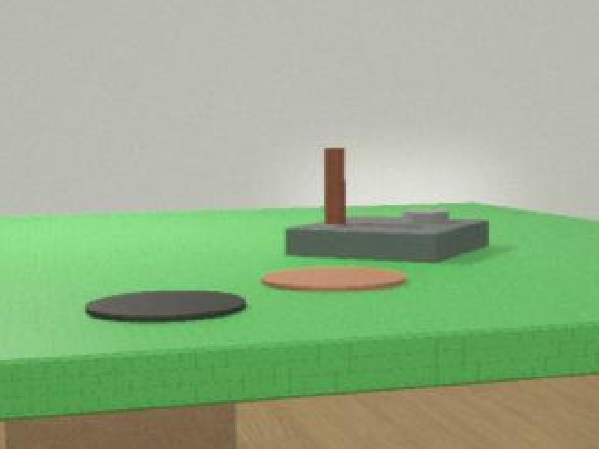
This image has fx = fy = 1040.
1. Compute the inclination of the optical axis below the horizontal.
5 degrees
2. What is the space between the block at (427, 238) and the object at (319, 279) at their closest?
7.4 cm
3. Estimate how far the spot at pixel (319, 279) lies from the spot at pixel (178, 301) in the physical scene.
12.4 cm
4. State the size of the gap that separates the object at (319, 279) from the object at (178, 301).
4.9 cm
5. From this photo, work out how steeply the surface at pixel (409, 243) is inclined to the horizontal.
90 degrees
